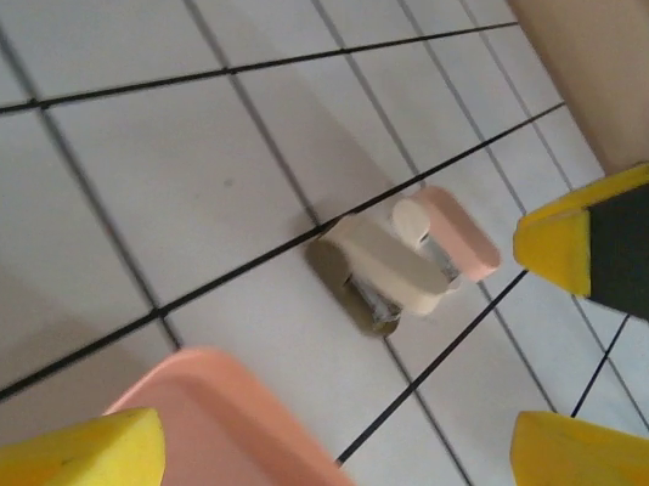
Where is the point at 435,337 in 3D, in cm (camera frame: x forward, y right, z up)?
(28.4, 6.6, -5.6)

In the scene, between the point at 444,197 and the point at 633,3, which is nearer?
the point at 444,197

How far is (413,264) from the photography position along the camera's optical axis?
23.5cm

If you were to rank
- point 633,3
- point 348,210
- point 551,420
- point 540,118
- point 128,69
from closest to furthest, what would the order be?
point 551,420
point 128,69
point 348,210
point 540,118
point 633,3

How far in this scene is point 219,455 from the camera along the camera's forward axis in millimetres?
190

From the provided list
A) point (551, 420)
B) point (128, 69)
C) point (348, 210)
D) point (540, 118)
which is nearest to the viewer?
point (551, 420)

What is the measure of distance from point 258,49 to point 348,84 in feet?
0.22

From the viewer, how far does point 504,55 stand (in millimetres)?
474

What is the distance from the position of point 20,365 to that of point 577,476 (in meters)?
0.17

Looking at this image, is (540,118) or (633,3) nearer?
(540,118)

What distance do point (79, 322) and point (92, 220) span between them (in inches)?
1.68

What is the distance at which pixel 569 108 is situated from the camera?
573 mm

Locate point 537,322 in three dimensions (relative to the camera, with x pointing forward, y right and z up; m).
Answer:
(0.349, 0.157, -0.059)

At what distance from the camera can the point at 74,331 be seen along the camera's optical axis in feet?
0.59

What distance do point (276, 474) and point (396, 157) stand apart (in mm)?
210

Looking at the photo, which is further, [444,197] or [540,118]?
[540,118]

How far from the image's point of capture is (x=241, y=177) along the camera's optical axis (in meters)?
0.25

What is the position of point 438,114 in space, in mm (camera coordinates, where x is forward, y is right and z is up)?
(369, 87, 98)

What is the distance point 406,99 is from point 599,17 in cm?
32.9

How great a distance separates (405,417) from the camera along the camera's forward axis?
0.824 feet

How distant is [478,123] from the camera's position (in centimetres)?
39.8

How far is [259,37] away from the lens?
0.949ft

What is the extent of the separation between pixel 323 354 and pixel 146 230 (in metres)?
0.10
